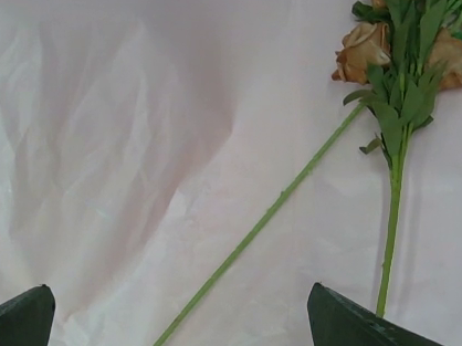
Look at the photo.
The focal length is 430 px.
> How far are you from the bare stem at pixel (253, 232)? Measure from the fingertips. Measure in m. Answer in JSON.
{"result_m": 0.223}
